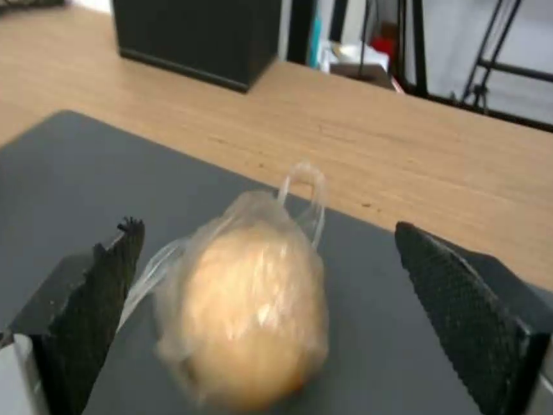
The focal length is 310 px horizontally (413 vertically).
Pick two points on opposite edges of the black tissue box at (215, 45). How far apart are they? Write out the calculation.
Actual size: about 22.6 cm
Opposite edges: (118, 45), (277, 45)
Apparent size = 277 - 118 = 159 px
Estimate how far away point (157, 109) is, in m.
0.361
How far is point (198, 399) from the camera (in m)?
0.167
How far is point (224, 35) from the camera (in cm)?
38.3
